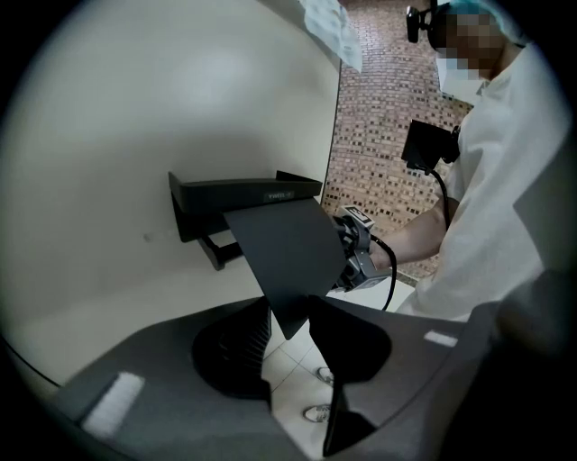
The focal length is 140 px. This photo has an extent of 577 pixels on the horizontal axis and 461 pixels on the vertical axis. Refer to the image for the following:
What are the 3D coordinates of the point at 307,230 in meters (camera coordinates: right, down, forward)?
(0.019, 0.002, 0.131)

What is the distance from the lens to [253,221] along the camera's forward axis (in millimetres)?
109

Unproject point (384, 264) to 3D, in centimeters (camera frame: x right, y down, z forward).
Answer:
(19.4, 7.3, 23.6)

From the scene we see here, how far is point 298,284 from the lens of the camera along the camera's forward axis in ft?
0.343

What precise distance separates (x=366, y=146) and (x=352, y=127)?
1.139 ft

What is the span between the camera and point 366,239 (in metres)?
0.204

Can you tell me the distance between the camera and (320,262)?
0.406 feet

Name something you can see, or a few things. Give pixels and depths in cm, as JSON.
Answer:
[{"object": "brick-patterned wall", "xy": [379, 136], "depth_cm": 130.6}]

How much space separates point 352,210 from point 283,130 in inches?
8.06

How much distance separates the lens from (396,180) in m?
1.339

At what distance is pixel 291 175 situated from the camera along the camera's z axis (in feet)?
0.726

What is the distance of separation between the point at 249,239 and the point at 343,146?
205.8 centimetres

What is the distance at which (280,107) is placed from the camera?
19.7 centimetres

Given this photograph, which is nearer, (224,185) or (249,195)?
(224,185)

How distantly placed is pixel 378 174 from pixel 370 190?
0.748 ft

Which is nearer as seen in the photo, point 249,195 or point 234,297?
point 249,195

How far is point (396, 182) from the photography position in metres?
1.345

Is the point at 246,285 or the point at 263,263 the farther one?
the point at 246,285
